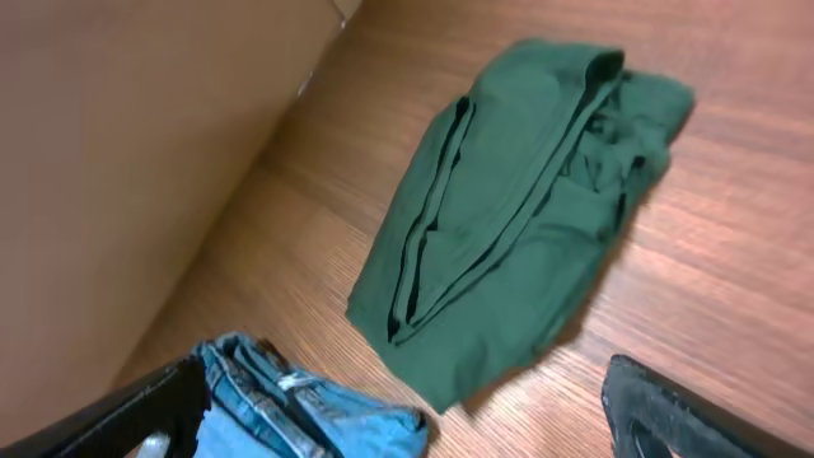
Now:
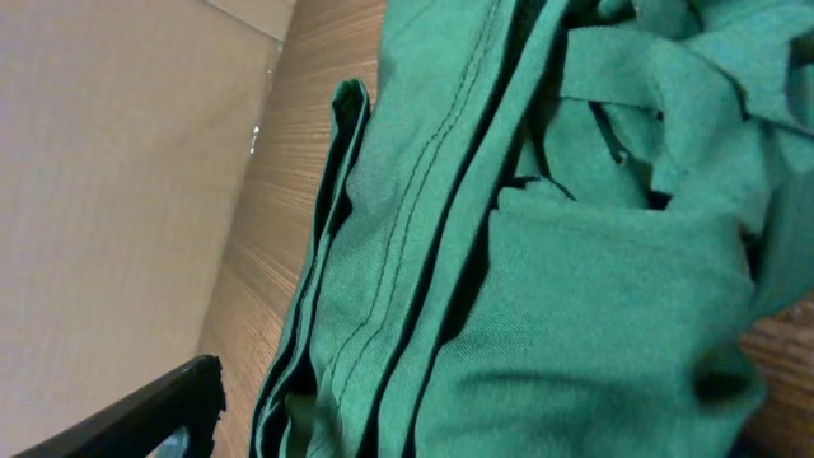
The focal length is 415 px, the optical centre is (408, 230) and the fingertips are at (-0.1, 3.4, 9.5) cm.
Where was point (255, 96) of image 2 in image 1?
[319, 46]
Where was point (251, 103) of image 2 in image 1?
[313, 55]
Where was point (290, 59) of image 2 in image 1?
[354, 37]
